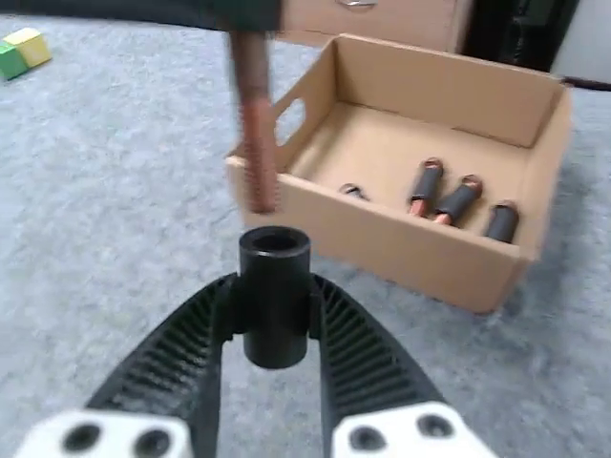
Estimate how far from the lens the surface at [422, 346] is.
It's about 0.258m away.
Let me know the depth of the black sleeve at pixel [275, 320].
About 0.125m.
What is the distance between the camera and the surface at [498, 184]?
Estimated at 0.336m.
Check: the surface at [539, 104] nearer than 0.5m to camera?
Yep.
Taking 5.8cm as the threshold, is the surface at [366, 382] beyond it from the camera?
Yep.
